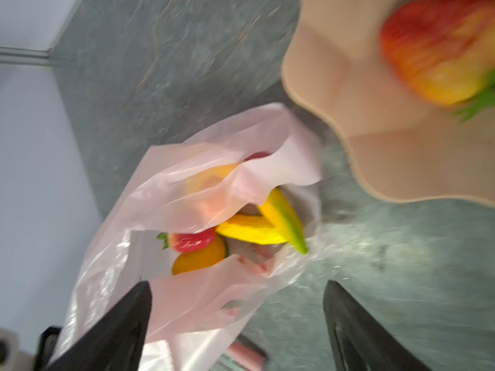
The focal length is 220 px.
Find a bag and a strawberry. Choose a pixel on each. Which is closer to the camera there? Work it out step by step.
Bag: pixel (206, 301), depth ≈ 26.6 cm
Strawberry: pixel (456, 40), depth ≈ 12.3 cm
Comparison: 12.3 < 26.6
Closer: strawberry
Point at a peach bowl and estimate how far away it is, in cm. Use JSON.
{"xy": [419, 156], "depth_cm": 14.9}
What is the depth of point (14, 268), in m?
0.576
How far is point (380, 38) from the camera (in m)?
0.157
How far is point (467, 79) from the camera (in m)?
0.125
